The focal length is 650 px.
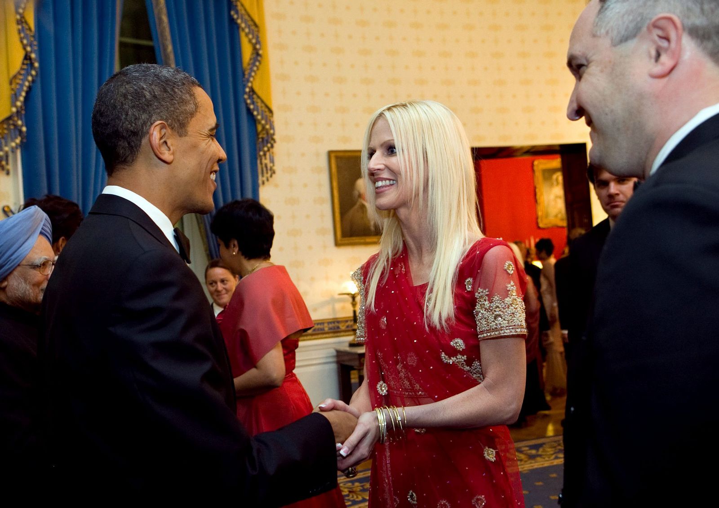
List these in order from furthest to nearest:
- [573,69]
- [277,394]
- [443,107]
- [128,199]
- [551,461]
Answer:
1. [551,461]
2. [277,394]
3. [443,107]
4. [128,199]
5. [573,69]

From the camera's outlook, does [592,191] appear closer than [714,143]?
No

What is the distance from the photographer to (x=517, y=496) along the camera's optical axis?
2.03m

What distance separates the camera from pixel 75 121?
5.80 m

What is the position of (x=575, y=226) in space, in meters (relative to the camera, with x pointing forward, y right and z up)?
(8.19, 2.72, 0.35)

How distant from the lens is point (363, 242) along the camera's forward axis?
7172mm

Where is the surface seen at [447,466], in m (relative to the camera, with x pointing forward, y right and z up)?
(2.03, 0.27, -0.66)

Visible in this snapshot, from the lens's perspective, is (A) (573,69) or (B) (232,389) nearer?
(A) (573,69)

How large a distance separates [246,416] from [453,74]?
18.4 ft

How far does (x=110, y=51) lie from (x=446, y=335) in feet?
16.9

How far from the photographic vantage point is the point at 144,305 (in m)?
1.40

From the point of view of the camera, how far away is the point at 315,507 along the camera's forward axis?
2.85 meters

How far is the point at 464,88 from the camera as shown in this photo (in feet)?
25.3

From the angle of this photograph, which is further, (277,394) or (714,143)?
(277,394)

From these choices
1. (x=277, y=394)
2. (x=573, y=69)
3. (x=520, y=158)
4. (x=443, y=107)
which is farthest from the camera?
(x=520, y=158)

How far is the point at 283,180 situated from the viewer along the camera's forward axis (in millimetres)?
6930

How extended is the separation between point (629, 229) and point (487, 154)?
6989 mm

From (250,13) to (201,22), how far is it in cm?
51

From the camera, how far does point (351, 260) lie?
7.16 m

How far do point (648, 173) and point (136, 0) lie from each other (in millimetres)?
6443

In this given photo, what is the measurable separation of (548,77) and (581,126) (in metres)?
0.78

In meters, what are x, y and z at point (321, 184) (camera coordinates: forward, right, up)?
(7.07, -0.41, 0.76)

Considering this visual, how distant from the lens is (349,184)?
23.3 feet
